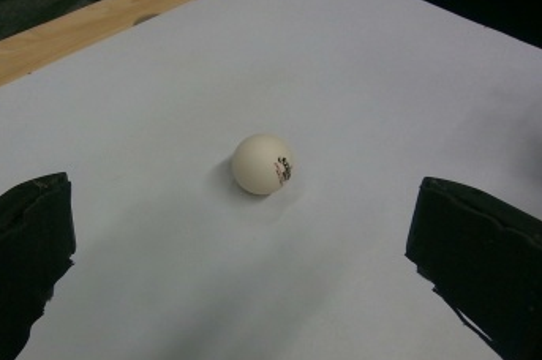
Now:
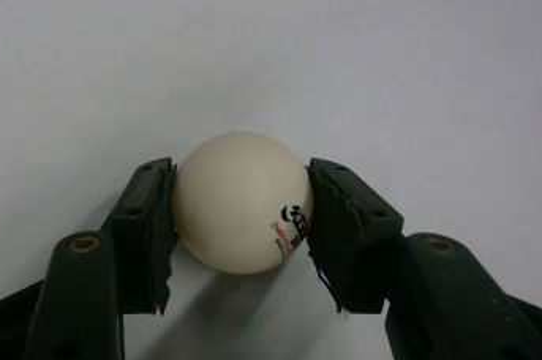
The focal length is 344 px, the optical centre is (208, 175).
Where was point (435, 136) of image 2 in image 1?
[360, 151]
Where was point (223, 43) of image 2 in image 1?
[252, 103]
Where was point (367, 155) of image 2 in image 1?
[324, 157]
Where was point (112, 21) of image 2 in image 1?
[195, 91]
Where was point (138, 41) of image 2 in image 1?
[208, 101]
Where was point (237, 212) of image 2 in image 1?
[261, 157]
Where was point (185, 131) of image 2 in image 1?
[233, 142]
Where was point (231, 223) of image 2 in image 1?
[259, 162]
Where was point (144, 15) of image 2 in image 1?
[211, 89]
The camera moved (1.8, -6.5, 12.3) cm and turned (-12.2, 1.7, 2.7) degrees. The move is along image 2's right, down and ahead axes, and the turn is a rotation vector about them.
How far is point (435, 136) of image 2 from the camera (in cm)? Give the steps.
Same point in image 1: (360, 151)
Lens distortion: small
With the camera's turn undone = (360, 151) rotated by (12.2, -1.7, -2.7) degrees = (351, 69)
Parallax in x = 351 - 435 = -84 px
Pixels from centre = 351 - 208 = 143 px
Depth = (focal length * move right - pixels from centre * move ahead) / parallax = (344 * 1.8 - 143 * 12.3) / (-84) = (619.2 - 1758.9) / (-84) = -1139.7 / (-84) = 13.6 cm
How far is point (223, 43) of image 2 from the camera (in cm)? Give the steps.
Same point in image 1: (252, 103)
Lens distortion: small
With the camera's turn undone = (252, 103) rotated by (12.2, -1.7, -2.7) degrees = (239, 20)
Parallax in y = 20 - 43 = -23 px
Pixels from centre = 20 - 175 = -155 px
Depth = (focal length * move down - pixels from centre * move ahead) / parallax = (344 * (-6.5) - (-155) * 12.3) / (-23) = (-2236 - (-1906.5)) / (-23) = -329.5 / (-23) = 14.3 cm
